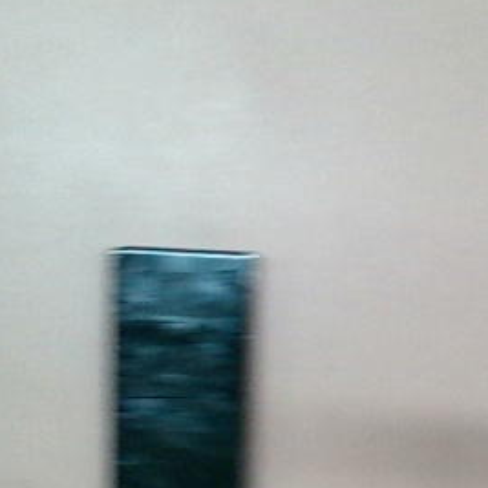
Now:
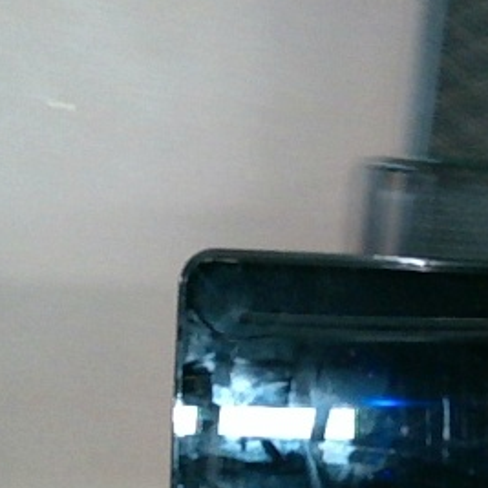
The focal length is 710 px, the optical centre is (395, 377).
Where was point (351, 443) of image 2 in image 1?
out of view
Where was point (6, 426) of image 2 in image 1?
out of view
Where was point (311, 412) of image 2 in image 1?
out of view
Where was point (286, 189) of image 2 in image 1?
out of view
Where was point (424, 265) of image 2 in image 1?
moved
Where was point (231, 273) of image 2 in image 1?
moved
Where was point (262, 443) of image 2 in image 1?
out of view
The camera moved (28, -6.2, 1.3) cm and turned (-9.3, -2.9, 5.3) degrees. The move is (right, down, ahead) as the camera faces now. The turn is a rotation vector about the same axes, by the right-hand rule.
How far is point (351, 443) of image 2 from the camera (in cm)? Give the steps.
In image 1: out of view, so can't triangulate
Depth by eye ≈ 15.0 cm
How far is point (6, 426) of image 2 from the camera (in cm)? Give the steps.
In image 1: out of view, so can't triangulate
Depth by eye ≈ 37.2 cm
